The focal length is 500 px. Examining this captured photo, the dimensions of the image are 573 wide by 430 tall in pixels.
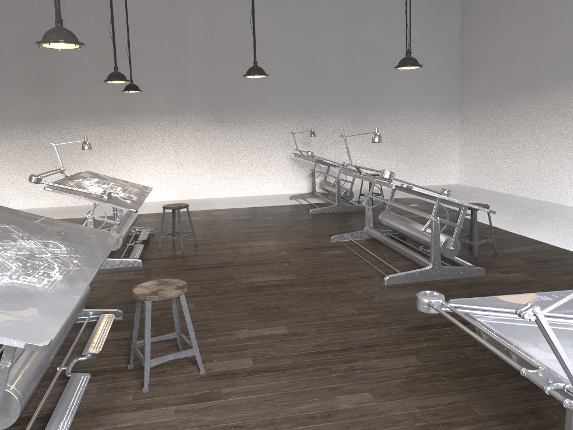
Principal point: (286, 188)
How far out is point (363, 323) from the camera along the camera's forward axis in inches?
141

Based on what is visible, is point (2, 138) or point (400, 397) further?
point (2, 138)

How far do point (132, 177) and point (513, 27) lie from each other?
7878 millimetres

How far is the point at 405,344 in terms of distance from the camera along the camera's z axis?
321cm

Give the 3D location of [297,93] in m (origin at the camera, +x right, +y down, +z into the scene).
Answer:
(0.24, -2.01, 10.46)

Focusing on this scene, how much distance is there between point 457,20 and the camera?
10.9 m

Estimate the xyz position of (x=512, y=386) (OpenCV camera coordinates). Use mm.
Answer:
(1216, 1060, 2662)

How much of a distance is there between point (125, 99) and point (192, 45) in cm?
171

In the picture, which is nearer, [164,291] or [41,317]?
[41,317]

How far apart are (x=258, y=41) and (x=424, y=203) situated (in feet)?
15.4

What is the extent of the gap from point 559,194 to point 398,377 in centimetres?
678

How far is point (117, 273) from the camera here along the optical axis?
5.04 m

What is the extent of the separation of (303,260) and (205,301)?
1457 mm

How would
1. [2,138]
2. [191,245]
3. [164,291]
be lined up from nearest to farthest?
[164,291] → [191,245] → [2,138]

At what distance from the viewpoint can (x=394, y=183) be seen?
4362 millimetres

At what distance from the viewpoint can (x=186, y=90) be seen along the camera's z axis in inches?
395

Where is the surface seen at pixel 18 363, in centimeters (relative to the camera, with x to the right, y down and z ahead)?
(-126, 82, 234)

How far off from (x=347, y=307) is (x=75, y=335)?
2.01 metres

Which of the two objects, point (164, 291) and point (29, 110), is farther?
point (29, 110)

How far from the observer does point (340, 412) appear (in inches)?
97.5

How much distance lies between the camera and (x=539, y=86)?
8597mm

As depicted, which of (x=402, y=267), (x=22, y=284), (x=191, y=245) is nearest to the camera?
(x=22, y=284)

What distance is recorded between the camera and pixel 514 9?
9127 millimetres
